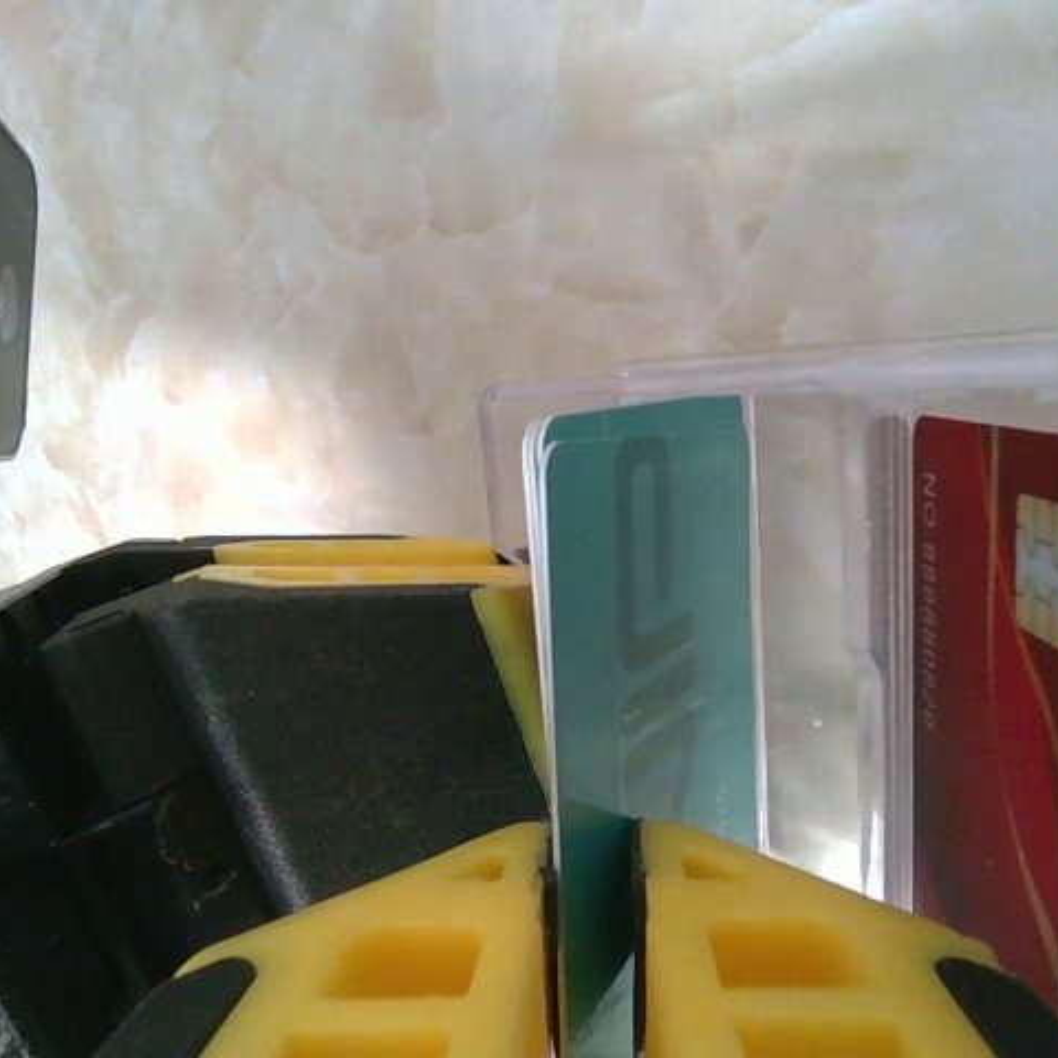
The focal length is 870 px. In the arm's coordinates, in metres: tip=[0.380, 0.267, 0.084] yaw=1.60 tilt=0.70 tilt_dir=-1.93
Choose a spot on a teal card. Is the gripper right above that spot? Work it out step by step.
Teal card: at (649, 640)
Where the gripper would land: (599, 866)
Error right in the image: about 0.000 m
Error up in the image: about 0.023 m
Image right, in the arm's axes = (cos(yaw), sin(yaw)) = (cos(1.60), sin(1.60)) = (-0.029, 1.000)
Image up, in the arm's axes = (-sin(yaw), cos(yaw)) = (-1.000, -0.029)
Move = error right * image right + error up * image up = 0.000 * (-0.029, 1.000) + 0.023 * (-1.000, -0.029) = (-0.023, -0.001) m
Goal = tip + move = (0.380, 0.267) + (-0.023, -0.001) = (0.357, 0.266) m
Length of the move = sqrt((-0.023)^2 + (-0.001)^2) = 0.023 m
Lined up (within 0.02 m)? 0.023 >= 0.02, so no
